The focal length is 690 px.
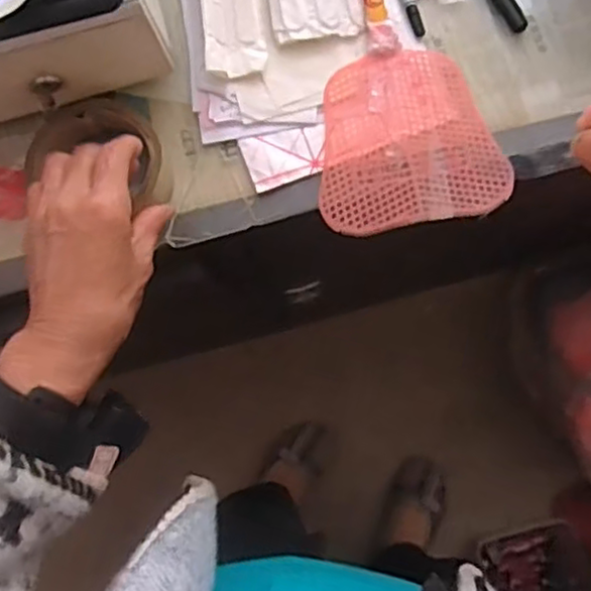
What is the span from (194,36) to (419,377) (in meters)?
0.891

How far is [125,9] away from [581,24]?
329 millimetres

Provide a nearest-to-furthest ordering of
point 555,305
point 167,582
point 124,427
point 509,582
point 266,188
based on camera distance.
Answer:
point 167,582, point 124,427, point 266,188, point 555,305, point 509,582

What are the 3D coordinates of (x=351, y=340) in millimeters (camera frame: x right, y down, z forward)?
(100, 76, 1263)

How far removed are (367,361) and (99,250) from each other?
3.065 feet

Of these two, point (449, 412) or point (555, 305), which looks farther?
point (449, 412)

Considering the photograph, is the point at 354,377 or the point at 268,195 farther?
the point at 354,377

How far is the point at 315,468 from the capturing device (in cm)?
120.0

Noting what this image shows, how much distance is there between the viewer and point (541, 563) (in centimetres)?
112.0

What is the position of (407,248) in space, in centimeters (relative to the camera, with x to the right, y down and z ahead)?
(20.2, -8.7, 124.3)

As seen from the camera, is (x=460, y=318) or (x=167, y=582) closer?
(x=167, y=582)

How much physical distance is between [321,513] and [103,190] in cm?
95.2

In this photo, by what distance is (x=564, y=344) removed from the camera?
3.332ft

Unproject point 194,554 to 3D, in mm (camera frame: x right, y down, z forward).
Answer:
(-51, 126, 363)

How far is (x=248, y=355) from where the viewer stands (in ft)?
4.055

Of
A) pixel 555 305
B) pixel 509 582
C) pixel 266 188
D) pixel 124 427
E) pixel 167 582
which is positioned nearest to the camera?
pixel 167 582

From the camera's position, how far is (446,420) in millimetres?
1248

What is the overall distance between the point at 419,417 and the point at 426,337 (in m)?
0.138

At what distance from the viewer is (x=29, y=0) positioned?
1.168 feet

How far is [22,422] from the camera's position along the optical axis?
346 millimetres

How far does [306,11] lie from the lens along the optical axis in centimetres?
47.6

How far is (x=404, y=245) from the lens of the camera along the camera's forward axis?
4.075ft

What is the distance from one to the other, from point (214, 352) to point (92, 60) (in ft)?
2.708
